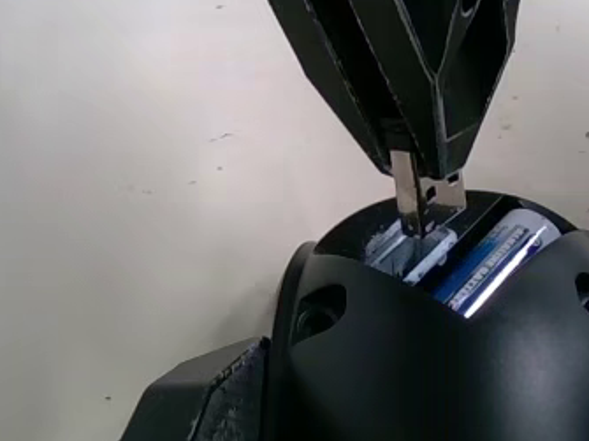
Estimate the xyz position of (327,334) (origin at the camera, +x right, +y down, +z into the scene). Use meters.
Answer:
(0.005, 0.015, 0.093)

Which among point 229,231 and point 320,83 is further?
point 229,231

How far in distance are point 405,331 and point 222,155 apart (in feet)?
0.25

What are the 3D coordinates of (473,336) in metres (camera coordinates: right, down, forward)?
(0.023, 0.015, 0.085)

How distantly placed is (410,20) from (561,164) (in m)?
0.07

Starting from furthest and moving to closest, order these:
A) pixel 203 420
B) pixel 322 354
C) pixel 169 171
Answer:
pixel 169 171 → pixel 322 354 → pixel 203 420

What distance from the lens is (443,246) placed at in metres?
0.10

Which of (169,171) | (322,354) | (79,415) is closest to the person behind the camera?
(322,354)

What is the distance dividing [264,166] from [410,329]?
0.227ft

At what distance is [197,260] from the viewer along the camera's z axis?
136mm

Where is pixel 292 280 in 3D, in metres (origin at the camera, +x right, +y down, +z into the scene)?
(0.000, 0.009, 0.106)

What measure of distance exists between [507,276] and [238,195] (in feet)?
0.22

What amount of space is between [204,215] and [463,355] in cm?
7.3

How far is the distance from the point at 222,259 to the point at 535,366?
0.07 meters

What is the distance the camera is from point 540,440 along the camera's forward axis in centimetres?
7.5

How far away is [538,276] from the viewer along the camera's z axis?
0.09m

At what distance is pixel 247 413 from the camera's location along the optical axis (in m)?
0.08

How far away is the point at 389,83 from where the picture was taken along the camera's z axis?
0.281ft

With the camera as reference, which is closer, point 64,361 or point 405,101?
point 405,101

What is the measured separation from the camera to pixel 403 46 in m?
0.08

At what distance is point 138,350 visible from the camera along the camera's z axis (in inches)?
4.91

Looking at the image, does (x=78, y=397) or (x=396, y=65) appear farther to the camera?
(x=78, y=397)

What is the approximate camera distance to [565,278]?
0.09m
